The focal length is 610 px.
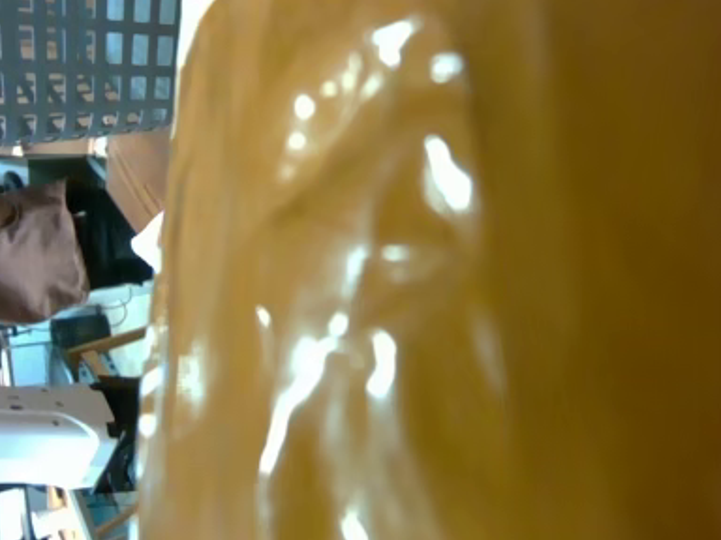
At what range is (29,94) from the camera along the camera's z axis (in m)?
0.50

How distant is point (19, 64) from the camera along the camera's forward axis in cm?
48.2

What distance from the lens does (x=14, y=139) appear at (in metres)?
0.51

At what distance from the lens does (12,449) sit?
427 millimetres

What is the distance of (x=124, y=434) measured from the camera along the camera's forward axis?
47.2 centimetres

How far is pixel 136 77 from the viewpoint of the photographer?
0.54 m

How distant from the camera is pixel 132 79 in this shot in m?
0.54

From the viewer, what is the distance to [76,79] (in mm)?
514
